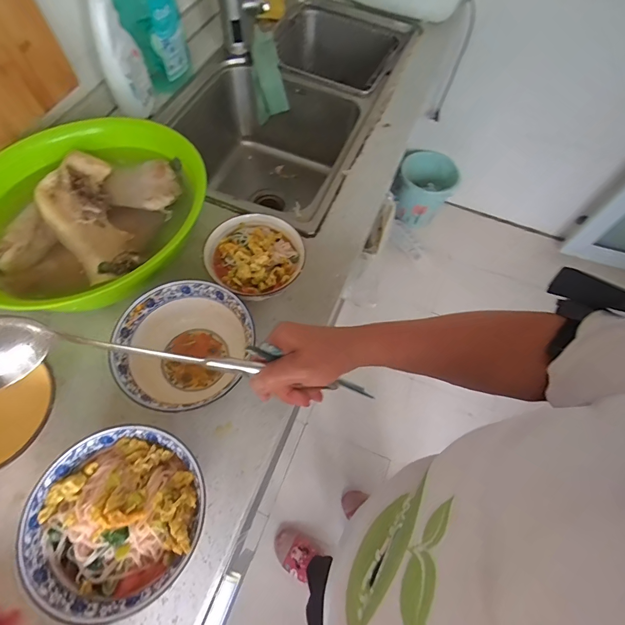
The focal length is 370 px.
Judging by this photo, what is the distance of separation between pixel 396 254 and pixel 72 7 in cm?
117.1

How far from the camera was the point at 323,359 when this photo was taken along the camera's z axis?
0.35 m

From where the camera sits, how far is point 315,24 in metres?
0.99

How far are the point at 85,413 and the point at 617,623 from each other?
0.53m

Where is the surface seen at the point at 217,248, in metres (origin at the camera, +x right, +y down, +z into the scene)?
(-0.142, -0.095, 0.554)

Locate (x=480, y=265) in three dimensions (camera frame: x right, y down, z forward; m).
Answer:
(0.698, -0.195, 1.544)

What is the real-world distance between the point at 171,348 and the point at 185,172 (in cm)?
29.7

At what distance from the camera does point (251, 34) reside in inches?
33.14

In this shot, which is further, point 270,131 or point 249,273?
point 270,131

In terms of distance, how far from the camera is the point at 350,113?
2.748 ft

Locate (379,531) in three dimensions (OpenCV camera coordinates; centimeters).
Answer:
(6.2, 20.3, 34.6)

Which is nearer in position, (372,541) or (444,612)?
(444,612)

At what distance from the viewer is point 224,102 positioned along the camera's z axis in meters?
0.91

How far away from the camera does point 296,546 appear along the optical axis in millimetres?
1039

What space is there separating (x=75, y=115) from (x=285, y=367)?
2.363 feet

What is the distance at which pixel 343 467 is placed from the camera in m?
1.18

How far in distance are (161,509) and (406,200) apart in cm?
147.6

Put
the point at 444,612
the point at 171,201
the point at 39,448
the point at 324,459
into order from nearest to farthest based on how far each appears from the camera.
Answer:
the point at 444,612 → the point at 39,448 → the point at 171,201 → the point at 324,459

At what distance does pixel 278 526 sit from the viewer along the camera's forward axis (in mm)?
1110

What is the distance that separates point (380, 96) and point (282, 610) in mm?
1334

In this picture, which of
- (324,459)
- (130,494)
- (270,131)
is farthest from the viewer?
(324,459)

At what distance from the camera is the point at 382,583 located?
254 millimetres

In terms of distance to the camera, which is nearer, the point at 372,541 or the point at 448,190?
the point at 372,541
